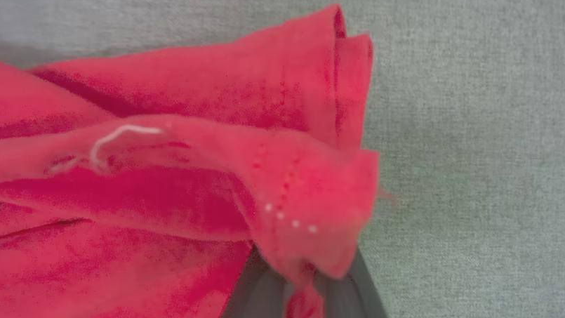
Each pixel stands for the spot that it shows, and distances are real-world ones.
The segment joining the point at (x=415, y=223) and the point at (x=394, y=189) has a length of 0.016m.
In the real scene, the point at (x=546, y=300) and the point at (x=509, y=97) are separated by 0.087m, point to point.
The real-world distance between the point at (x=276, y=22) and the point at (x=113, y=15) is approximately 0.067m.
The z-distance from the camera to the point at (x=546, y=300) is 0.143m.
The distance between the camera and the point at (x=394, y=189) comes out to 0.142m.
